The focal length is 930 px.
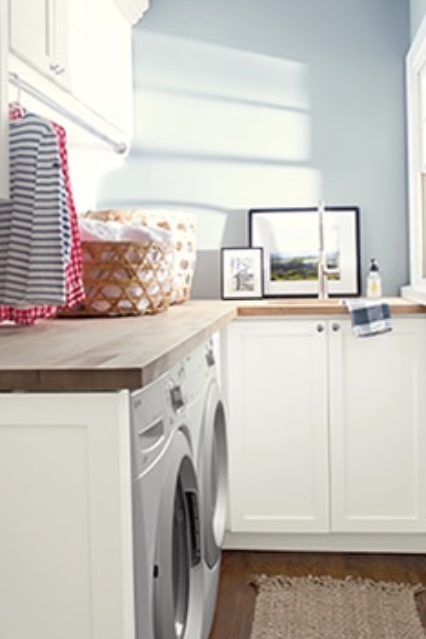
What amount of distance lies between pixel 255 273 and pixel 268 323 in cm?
62

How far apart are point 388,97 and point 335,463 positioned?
165 centimetres

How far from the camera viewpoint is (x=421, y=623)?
2.82 metres

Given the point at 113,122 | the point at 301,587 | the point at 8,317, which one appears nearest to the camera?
the point at 8,317

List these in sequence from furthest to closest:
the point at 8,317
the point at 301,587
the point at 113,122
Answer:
the point at 113,122 > the point at 301,587 > the point at 8,317

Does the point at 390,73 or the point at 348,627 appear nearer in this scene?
the point at 348,627

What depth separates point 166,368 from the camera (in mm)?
1764

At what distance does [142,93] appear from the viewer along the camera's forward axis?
420 cm

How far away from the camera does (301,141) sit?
413 centimetres

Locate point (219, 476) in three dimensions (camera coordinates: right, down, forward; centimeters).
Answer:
(2, 49, 288)

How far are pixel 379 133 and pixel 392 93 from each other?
0.59ft

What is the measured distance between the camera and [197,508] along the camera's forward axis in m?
2.15

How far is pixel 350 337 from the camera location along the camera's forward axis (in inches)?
137

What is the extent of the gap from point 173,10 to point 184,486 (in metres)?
2.74

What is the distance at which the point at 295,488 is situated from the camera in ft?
11.6

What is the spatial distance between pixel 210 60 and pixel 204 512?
2.42 metres

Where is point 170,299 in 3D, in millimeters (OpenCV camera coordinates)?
(-151, -71, 3270)

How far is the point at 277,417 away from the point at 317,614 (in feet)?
2.74

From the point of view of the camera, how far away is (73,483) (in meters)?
1.55

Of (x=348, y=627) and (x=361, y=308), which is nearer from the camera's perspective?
(x=348, y=627)

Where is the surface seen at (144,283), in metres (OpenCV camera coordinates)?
(-0.21, -0.11, 2.92)

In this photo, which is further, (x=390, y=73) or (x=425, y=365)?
(x=390, y=73)

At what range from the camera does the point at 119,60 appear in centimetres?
392
